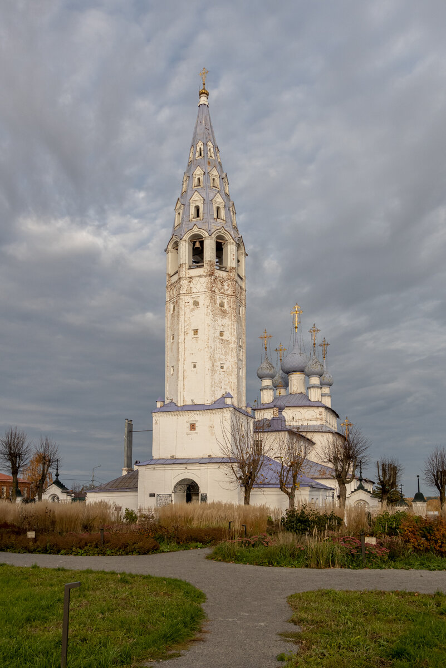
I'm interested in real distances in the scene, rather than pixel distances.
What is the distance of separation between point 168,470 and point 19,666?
97.3 feet

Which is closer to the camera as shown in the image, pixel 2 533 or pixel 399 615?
pixel 399 615

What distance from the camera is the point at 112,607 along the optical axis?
8.23m

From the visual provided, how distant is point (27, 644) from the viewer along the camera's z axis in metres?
6.24

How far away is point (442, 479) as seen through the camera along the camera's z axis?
42.1 m

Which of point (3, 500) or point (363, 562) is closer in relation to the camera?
point (363, 562)

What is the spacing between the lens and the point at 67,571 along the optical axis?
38.8 feet

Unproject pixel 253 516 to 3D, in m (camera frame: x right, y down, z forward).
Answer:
(1.13, 6.74, 20.72)

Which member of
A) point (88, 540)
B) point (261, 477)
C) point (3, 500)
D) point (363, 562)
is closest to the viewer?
point (363, 562)

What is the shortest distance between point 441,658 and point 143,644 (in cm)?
332

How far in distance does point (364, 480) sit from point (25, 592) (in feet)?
232

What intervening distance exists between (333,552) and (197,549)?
227 inches

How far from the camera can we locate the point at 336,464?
36812mm

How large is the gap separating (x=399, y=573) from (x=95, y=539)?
880 centimetres

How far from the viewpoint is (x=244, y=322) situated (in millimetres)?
40406

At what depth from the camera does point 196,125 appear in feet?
143

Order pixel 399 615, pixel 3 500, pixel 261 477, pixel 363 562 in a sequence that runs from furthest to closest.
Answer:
pixel 261 477 → pixel 3 500 → pixel 363 562 → pixel 399 615

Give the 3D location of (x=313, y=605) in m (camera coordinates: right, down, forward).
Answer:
(1.41, 4.23, 8.76)

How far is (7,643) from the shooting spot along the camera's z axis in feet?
20.7

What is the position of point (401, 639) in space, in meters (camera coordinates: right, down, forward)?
(2.15, 3.67, 6.75)

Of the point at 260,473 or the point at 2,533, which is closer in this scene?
the point at 2,533

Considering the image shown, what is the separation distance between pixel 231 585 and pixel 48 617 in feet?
15.2

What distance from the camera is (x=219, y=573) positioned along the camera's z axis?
13062 millimetres
